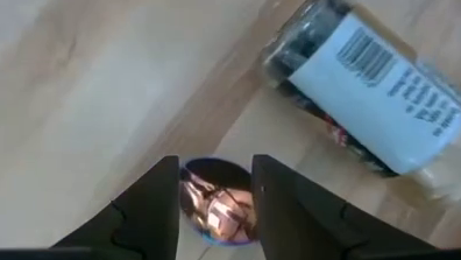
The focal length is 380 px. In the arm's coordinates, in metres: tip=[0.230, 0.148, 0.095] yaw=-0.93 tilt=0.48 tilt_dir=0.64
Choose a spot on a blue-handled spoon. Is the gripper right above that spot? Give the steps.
Blue-handled spoon: at (213, 210)
Where the gripper would land: (206, 164)
Offset right in the image ≈ 0.003 m
Offset up in the image ≈ -0.022 m
Image right, in the arm's axes = (cos(yaw), sin(yaw)) = (cos(-0.93), sin(-0.93)) = (0.598, -0.802)
Image up, in the arm's axes = (-sin(yaw), cos(yaw)) = (0.802, 0.598)
Move = offset right · image right + offset up · image up = 0.003 · (0.598, -0.802) + (-0.022) · (0.802, 0.598) = (-0.016, -0.016) m
Goal = tip + move = (0.230, 0.148) + (-0.016, -0.016) = (0.214, 0.132) m
Length of the move = √((-0.016)² + (-0.016)²) = 0.023 m
Lined up (within 0.02 m)? 0.023 ≥ 0.02, so no
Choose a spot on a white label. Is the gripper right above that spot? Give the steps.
White label: at (382, 96)
Where the gripper would land: (206, 164)
Offset right in the image ≈ 0.075 m
Offset up in the image ≈ 0.030 m
Image right, in the arm's axes = (cos(yaw), sin(yaw)) = (cos(-0.93), sin(-0.93)) = (0.598, -0.802)
Image up, in the arm's axes = (-sin(yaw), cos(yaw)) = (0.802, 0.598)
Move = offset right · image right + offset up · image up = 0.075 · (0.598, -0.802) + 0.030 · (0.802, 0.598) = (0.069, -0.042) m
Goal = tip + move = (0.230, 0.148) + (0.069, -0.042) = (0.299, 0.106) m
Length of the move = √(0.069² + (-0.042)²) = 0.081 m
Lined up (within 0.02 m)? 0.081 ≥ 0.02, so no
